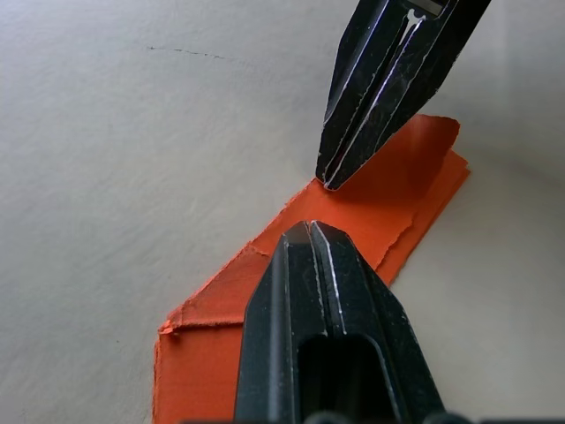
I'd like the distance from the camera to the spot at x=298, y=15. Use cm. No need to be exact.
16

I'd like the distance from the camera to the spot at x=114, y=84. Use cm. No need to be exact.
13

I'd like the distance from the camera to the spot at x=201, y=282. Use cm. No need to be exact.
9

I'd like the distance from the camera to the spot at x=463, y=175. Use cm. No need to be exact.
13

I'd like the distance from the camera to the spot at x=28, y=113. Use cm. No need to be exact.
12

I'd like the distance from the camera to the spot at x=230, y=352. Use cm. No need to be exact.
8

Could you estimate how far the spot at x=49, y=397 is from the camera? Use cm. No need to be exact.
8

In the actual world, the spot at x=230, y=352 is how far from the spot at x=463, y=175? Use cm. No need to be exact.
10

